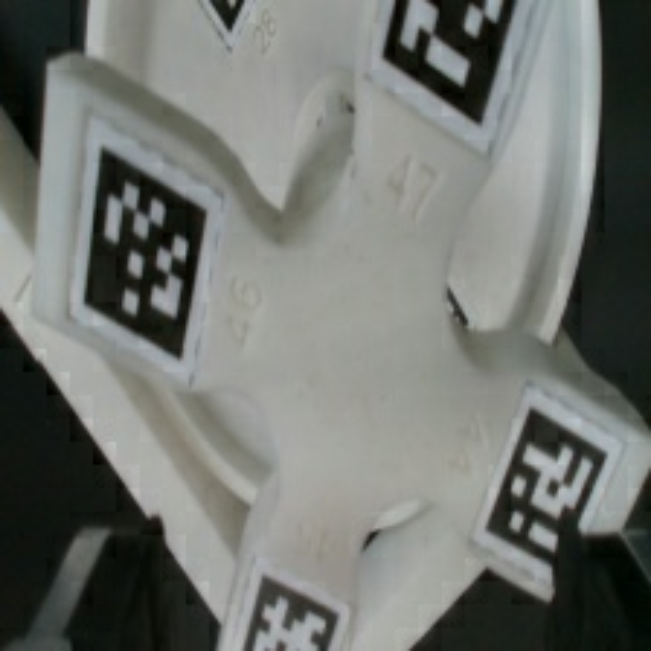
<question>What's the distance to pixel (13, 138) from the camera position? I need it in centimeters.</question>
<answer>Depth: 18.9 cm.</answer>
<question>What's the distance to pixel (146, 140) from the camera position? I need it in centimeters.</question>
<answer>Depth: 8.4 cm.</answer>
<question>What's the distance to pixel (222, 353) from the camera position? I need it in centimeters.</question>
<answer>Depth: 9.4 cm.</answer>
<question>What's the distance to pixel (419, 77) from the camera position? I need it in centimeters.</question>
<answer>Depth: 8.3 cm.</answer>
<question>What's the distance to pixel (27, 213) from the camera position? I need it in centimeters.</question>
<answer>Depth: 18.4 cm.</answer>
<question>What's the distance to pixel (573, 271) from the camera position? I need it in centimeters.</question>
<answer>Depth: 19.4 cm.</answer>
